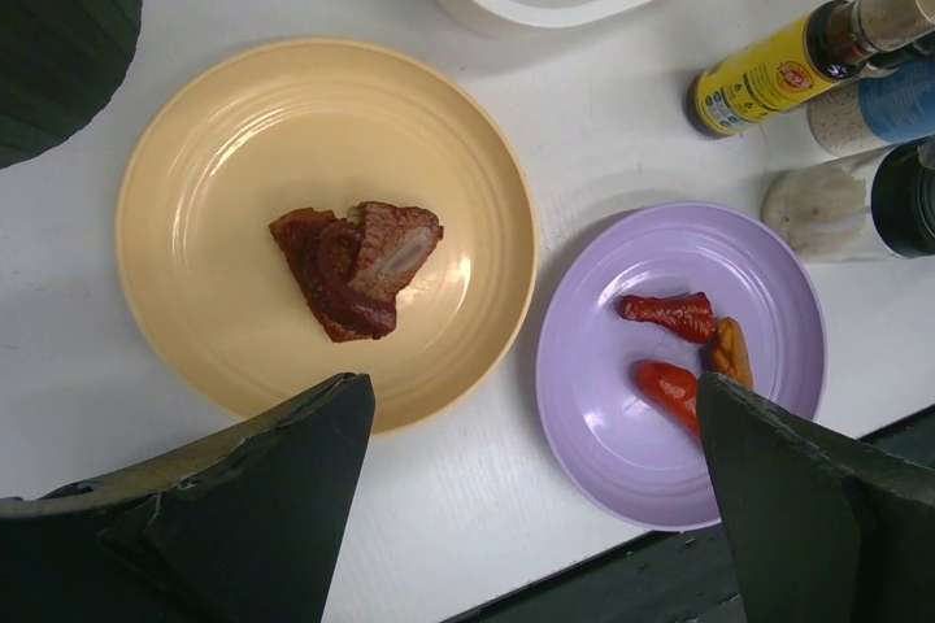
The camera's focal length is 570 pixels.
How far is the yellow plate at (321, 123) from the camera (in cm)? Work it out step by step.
Actual size ~ 19.9 cm
Opposite edges: (117, 210), (535, 254)
Size in the image = sqrt((535 - 117)**2 + (254 - 210)**2) = 420 px
Depth = focal length * actual size / size in the image = 570 * 19.9 / 420 = 27.0 cm
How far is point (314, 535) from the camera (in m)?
0.113
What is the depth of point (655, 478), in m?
0.354
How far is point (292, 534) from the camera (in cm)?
10.3
